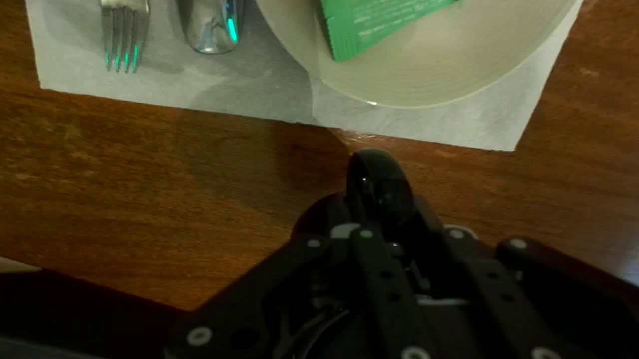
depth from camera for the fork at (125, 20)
21.4 cm
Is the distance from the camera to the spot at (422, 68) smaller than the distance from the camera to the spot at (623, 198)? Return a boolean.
true
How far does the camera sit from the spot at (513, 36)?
24.6 cm
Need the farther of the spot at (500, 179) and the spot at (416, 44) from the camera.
the spot at (500, 179)
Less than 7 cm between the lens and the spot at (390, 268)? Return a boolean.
false
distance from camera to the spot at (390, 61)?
24.4 cm
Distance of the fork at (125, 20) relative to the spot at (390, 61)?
16.4 cm
